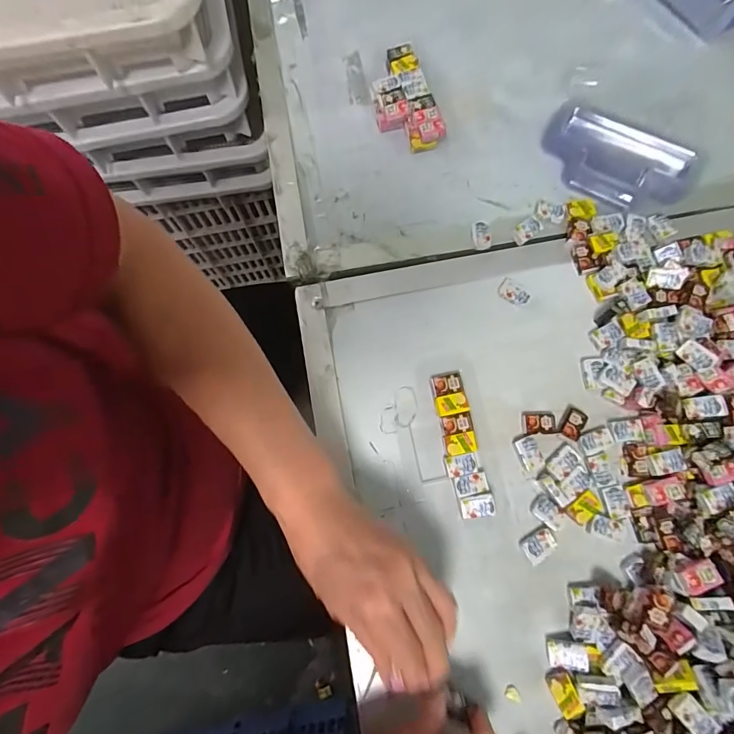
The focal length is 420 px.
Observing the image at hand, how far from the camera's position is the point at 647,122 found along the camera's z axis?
42.3 cm

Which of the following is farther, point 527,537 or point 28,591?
point 527,537

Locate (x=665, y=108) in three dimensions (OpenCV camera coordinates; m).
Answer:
(0.306, -0.264, 0.427)

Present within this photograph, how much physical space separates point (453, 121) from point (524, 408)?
0.986ft

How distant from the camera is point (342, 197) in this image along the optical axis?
415 millimetres

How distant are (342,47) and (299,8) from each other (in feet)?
0.27

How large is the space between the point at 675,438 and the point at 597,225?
0.662ft

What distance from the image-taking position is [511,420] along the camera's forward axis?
355 mm

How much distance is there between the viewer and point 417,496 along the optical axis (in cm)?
34.3

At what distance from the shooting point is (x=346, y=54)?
1.498 feet

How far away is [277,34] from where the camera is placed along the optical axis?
47.1 cm

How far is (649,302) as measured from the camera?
1.186ft

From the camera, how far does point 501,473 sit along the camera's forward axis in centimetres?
34.7

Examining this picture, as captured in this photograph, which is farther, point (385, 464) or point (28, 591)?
point (385, 464)

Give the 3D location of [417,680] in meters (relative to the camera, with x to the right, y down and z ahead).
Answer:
(0.031, 0.193, 0.257)

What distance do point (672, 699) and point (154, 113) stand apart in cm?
75.2

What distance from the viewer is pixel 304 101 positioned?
0.45 meters

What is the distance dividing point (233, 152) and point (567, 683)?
2.256ft

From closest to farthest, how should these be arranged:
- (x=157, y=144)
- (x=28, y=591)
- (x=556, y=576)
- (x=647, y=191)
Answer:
(x=28, y=591)
(x=556, y=576)
(x=647, y=191)
(x=157, y=144)

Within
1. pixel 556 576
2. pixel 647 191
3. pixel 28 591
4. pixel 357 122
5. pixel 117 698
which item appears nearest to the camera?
pixel 28 591

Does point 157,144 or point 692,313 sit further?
point 157,144

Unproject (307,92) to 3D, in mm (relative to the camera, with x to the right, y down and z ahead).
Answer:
(-64, -294, 447)

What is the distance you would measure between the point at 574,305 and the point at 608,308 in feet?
0.09
